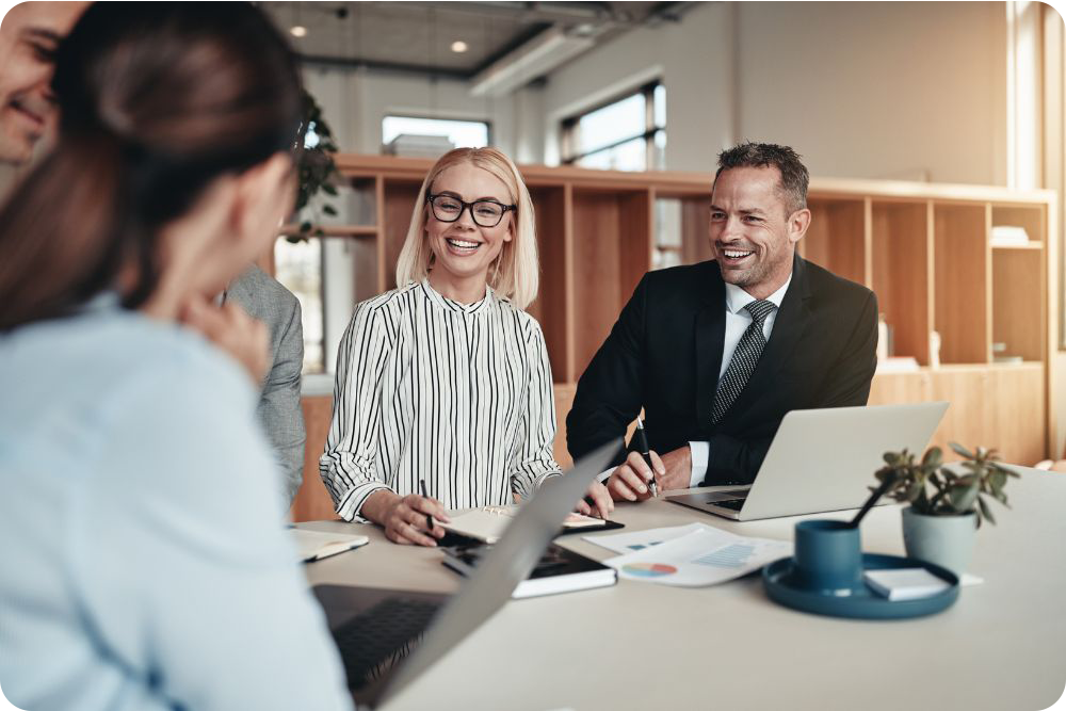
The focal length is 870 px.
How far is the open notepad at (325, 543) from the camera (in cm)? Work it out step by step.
Edges: (290, 531), (369, 541)
Actual span ≈ 12.6 cm
Span in the image = √((369 - 290)² + (541 - 531)²) = 80 px
Depth = focal length · actual span / span in the image = 870 · 12.6 / 80 = 137.0 cm
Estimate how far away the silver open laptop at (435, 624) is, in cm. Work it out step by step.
Edges: (315, 594), (620, 445)
Actual span ≈ 33.2 cm
Span in the image = √((620 - 315)² + (594 - 445)²) = 339 px
Depth = focal length · actual span / span in the image = 870 · 33.2 / 339 = 85.2 cm
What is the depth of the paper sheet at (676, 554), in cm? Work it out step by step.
Edges: (585, 539), (785, 540)
Actual span ≈ 30.1 cm
Span in the image = √((785 - 585)² + (540 - 539)²) = 200 px
Depth = focal length · actual span / span in the image = 870 · 30.1 / 200 = 130.9 cm
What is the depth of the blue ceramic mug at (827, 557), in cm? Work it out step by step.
Edges: (827, 519), (827, 592)
Actual span ≈ 9.2 cm
Span in the image = 592 - 519 = 73 px
Depth = focal length · actual span / span in the image = 870 · 9.2 / 73 = 109.6 cm
